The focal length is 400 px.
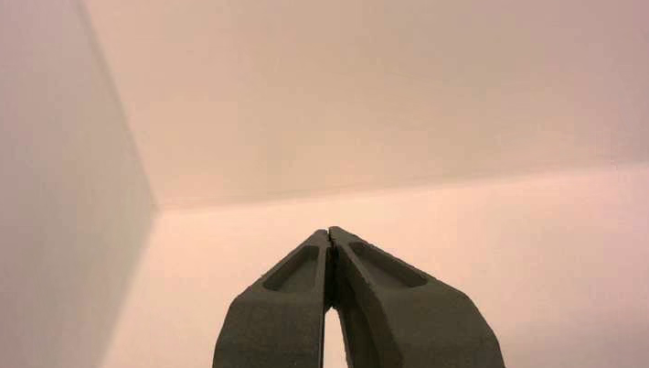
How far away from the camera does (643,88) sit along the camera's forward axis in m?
0.580

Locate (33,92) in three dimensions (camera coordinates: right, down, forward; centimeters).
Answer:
(-30.9, -9.7, 39.8)

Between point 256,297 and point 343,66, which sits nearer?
point 256,297

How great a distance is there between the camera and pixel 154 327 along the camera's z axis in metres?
0.492

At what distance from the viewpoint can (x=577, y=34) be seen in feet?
1.732

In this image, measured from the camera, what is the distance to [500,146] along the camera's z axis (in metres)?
0.621

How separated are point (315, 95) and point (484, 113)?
9.70 inches

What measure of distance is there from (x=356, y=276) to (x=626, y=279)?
54.4 centimetres

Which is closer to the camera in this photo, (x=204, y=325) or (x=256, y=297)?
(x=256, y=297)

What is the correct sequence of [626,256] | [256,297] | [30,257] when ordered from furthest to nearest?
[626,256]
[30,257]
[256,297]

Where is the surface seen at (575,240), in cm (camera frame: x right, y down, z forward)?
(33.6, 7.5, 54.9)

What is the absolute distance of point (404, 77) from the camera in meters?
0.547

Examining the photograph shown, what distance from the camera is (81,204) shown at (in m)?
0.466

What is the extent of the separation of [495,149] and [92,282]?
0.597 meters

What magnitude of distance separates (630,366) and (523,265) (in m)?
0.142

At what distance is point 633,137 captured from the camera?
0.628m

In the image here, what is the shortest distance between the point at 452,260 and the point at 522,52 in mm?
292

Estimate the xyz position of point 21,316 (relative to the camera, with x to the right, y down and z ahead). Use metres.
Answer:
(-0.295, 0.129, 0.368)

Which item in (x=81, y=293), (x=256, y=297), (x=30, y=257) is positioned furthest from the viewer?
(x=81, y=293)

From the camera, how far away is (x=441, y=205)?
2.036 ft

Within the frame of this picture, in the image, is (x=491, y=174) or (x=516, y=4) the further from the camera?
(x=491, y=174)

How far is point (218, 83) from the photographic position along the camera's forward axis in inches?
21.27

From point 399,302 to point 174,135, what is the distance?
562 millimetres
